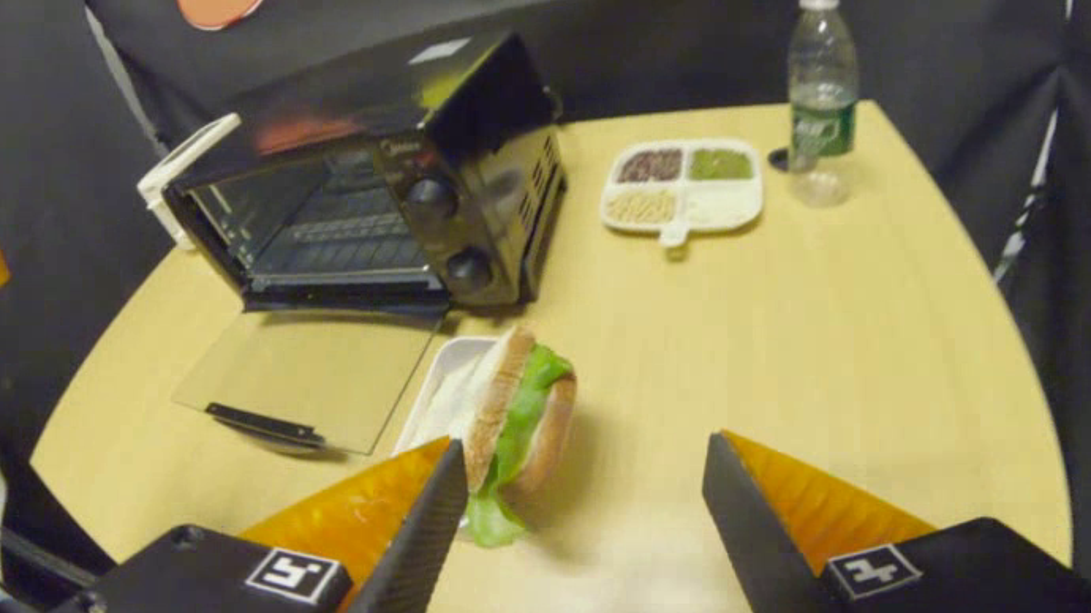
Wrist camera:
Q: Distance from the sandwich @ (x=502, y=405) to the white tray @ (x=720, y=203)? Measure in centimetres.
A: My estimate is 32.3 centimetres.
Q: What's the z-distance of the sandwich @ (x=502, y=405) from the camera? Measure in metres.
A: Estimated at 0.215 metres.
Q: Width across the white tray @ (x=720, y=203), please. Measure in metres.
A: Roughly 0.160 metres.
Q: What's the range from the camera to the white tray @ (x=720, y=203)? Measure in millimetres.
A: Maybe 462 millimetres.
